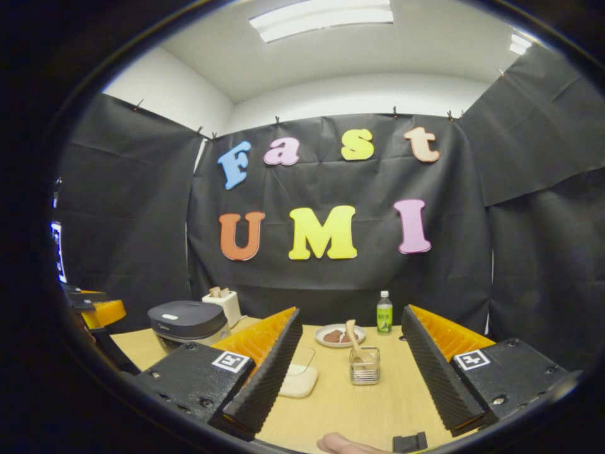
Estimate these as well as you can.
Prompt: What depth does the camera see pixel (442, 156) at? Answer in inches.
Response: 36.6 in.

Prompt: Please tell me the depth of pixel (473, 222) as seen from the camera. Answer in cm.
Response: Estimated at 78.9 cm.

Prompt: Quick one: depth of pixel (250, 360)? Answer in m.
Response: I'd estimate 0.073 m.

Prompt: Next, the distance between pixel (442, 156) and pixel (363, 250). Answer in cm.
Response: My estimate is 81.6 cm.

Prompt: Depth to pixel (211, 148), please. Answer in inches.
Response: It's about 55.8 in away.

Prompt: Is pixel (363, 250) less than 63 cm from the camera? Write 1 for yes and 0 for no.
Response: 0

